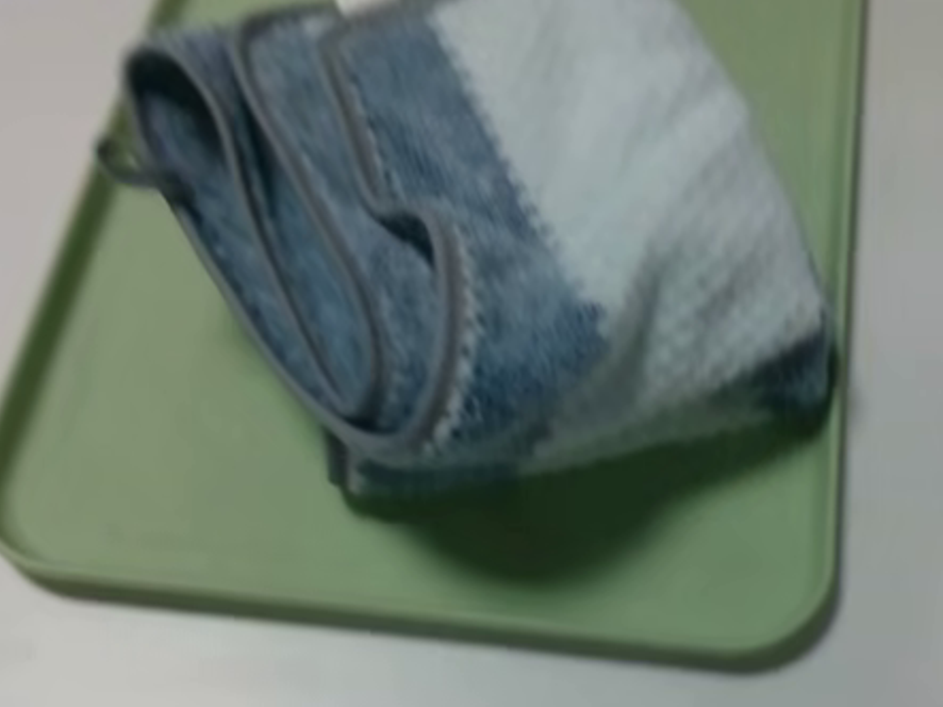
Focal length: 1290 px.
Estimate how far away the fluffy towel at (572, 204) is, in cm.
39.3
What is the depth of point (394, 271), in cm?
37.0
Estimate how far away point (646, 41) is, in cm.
41.6
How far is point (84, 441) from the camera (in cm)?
41.6
